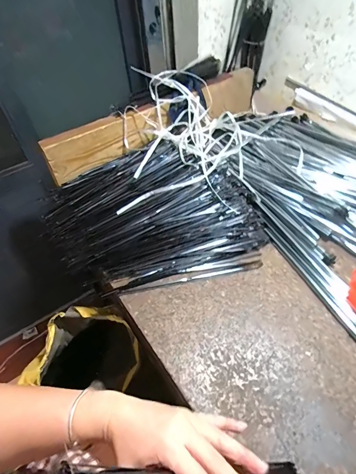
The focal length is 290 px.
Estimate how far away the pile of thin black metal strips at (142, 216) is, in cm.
55.5
